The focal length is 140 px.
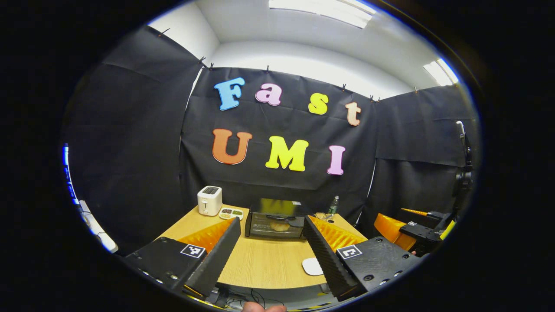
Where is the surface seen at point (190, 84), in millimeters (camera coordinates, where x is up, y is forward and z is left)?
(655, 767, 662)

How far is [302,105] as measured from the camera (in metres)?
1.097

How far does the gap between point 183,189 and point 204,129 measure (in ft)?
1.829

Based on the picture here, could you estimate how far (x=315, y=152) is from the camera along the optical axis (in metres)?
1.129

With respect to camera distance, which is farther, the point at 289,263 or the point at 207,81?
the point at 207,81

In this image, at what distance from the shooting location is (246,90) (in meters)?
1.000

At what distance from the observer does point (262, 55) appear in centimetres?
104.0

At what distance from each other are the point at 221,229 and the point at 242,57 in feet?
5.140

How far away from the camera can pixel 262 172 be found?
3.470 ft

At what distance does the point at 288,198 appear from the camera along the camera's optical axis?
1088 millimetres

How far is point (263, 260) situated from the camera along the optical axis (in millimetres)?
425

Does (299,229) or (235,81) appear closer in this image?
(299,229)

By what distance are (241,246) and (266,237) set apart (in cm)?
13.3

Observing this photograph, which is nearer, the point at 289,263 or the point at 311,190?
the point at 289,263

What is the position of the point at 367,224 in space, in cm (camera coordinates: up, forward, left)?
(-72.8, 100.6, -89.5)

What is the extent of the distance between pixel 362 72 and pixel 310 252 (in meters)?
1.965

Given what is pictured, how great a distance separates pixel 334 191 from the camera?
1.128 metres

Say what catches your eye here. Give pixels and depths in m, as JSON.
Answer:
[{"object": "counter", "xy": [264, 260], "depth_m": 0.423}]
